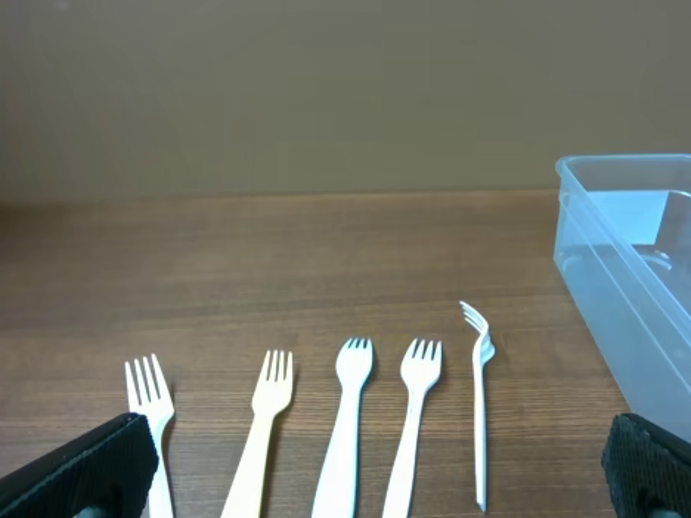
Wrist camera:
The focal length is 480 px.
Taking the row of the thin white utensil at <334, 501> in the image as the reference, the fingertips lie above it.
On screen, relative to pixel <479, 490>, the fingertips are higher.
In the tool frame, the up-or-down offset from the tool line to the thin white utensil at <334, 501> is 0.157 m down.
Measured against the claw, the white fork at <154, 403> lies left.
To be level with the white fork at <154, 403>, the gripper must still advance 0.180 m.
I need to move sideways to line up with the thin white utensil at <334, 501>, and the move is 0.026 m to the left.
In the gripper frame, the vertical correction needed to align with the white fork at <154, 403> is 0.155 m down.
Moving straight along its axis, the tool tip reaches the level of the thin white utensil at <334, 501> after 0.107 m.
